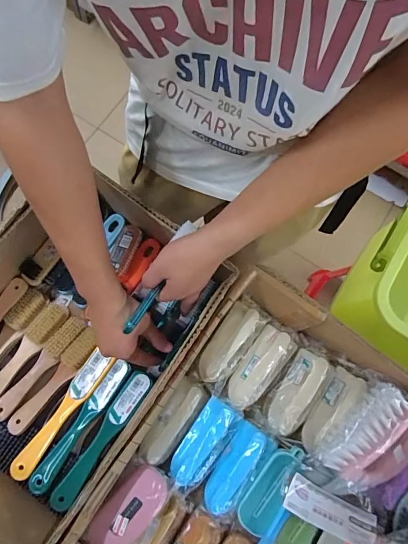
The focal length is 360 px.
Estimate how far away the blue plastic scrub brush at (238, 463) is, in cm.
52.5
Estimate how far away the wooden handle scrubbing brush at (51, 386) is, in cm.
56.1
